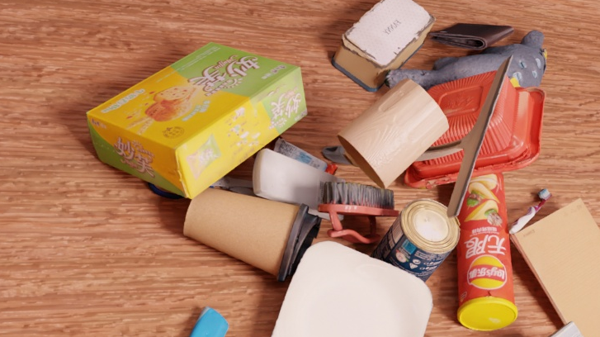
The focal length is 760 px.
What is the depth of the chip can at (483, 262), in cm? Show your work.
Edge pixels: (474, 177), (489, 330)
True span across the line of sight ≈ 19.6 cm
Span in the image = sqrt((489 - 474)^2 + (330 - 177)^2) = 154 px
Depth = focal length * true span / span in the image = 760 * 19.6 / 154 = 96.7 cm
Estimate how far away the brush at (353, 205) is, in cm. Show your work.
Edge pixels: (318, 211), (398, 211)
True span across the line of sight ≈ 9.4 cm
Span in the image = 398 - 318 = 80 px
Depth = focal length * true span / span in the image = 760 * 9.4 / 80 = 89.3 cm
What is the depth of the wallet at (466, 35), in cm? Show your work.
Edge pixels: (429, 33), (506, 37)
True span across the line of sight ≈ 12.0 cm
Span in the image = sqrt((506 - 429)^2 + (37 - 33)^2) = 77 px
Depth = focal length * true span / span in the image = 760 * 12.0 / 77 = 118.4 cm
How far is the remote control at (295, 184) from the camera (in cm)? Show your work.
Edge pixels: (257, 153), (338, 180)
True span across the line of sight ≈ 10.3 cm
Span in the image = sqrt((338 - 257)^2 + (180 - 153)^2) = 85 px
Depth = focal length * true span / span in the image = 760 * 10.3 / 85 = 92.1 cm
